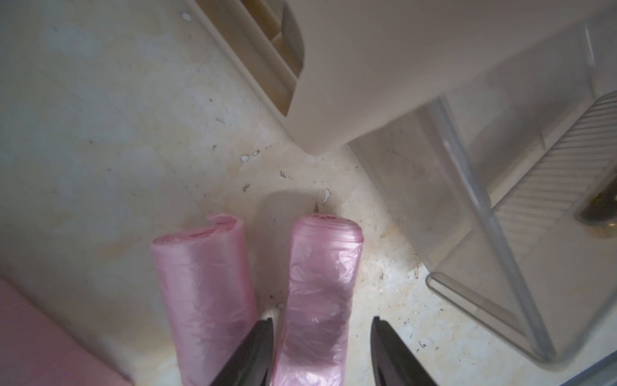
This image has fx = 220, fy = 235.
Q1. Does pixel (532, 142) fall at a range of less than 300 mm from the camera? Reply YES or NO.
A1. YES

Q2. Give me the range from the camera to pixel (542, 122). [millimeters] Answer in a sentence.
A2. The estimated depth of pixel (542, 122) from the camera is 151 mm.

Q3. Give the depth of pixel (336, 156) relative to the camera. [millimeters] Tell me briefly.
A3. The camera is separated from pixel (336, 156) by 119 mm.

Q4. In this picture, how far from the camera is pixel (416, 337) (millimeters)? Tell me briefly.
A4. The camera sees pixel (416, 337) at a depth of 145 mm.

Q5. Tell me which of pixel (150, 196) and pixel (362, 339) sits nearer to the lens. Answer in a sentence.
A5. Of pixel (150, 196) and pixel (362, 339), nearest the camera position is pixel (150, 196).

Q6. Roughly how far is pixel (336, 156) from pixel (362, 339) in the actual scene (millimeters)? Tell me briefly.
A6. distance from pixel (336, 156) to pixel (362, 339) is roughly 107 mm

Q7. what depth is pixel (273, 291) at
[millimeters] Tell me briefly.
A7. Measured from the camera, pixel (273, 291) is 119 mm away.

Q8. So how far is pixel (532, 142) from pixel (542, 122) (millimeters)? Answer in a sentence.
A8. The vector from pixel (532, 142) to pixel (542, 122) has a length of 15 mm.

